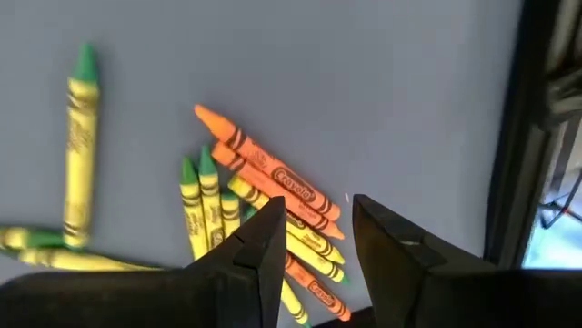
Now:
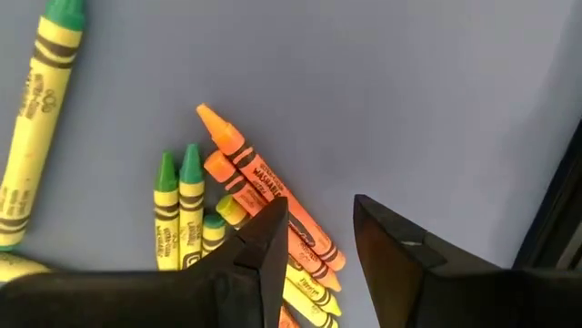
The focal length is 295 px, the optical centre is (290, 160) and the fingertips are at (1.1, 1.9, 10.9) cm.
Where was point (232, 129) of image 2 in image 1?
[225, 120]
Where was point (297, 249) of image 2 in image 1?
[298, 209]
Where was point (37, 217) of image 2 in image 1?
[96, 221]
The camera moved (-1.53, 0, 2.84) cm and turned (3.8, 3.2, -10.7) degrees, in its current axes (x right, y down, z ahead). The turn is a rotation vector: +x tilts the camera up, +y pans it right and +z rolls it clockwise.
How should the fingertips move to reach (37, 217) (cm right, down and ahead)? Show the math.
In image 1: (96, 221)
Lens distortion: small
Without the rotation = (96, 221) rotated by (-3.8, -3.2, 10.7) degrees = (59, 204)
Parallax in x = 59 - 37 = 22 px
Pixels from centre = 59 - 290 = -231 px
Depth = (focal length · move right - pixels from centre · move ahead) / parallax = (295 · (-1.53) - (-231) · 2.84) / 22 = (-451.35 - (-656.04)) / 22 = 204.69 / 22 = 9.3 cm
Right of the camera = (x - centre x) · depth / focal length = (37 - 290) · 9.3 / 295 = -8.0 cm
Down from the camera = (y - centre y) · depth / focal length = (217 - 160) · 9.3 / 295 = 1.8 cm
From the fingertips = (right, down, depth) - fingertips = (-8.0, 1.8, 9.3) - (1.1, 1.9, 10.9) = (-9.1, -0.1, -1.6) cm
Is that point where the fingertips would close? no
